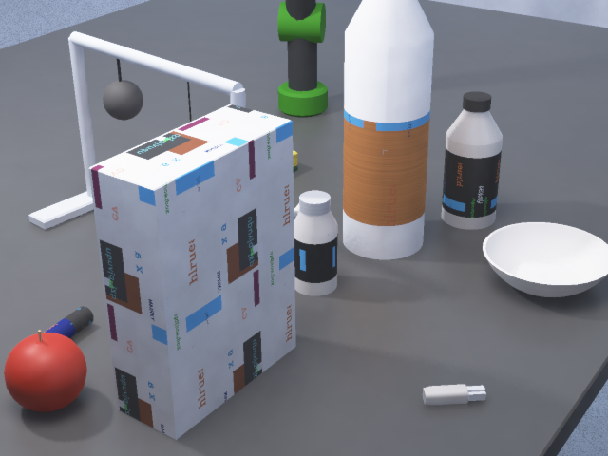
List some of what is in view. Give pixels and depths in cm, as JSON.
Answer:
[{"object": "bottle", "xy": [472, 165], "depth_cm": 106.8}]

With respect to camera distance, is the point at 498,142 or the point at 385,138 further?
the point at 498,142

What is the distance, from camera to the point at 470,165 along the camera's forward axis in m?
1.068

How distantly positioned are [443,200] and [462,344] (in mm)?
253

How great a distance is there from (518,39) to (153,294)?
1179 mm

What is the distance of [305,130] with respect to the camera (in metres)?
1.368

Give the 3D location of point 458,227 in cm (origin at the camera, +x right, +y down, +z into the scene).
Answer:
(17.3, -0.1, 110.7)

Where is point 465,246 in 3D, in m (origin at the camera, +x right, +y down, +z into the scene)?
(0.174, 0.020, 1.069)

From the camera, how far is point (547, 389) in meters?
0.843

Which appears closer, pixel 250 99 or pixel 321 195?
pixel 321 195

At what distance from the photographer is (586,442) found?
222.0 centimetres

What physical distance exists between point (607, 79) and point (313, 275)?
0.791 metres

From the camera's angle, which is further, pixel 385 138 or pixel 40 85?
pixel 40 85

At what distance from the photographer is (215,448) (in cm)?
78.0

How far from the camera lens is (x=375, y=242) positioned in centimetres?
103.7

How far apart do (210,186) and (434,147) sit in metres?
0.629

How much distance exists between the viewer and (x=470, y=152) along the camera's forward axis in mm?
1062

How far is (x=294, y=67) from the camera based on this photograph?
1394 mm
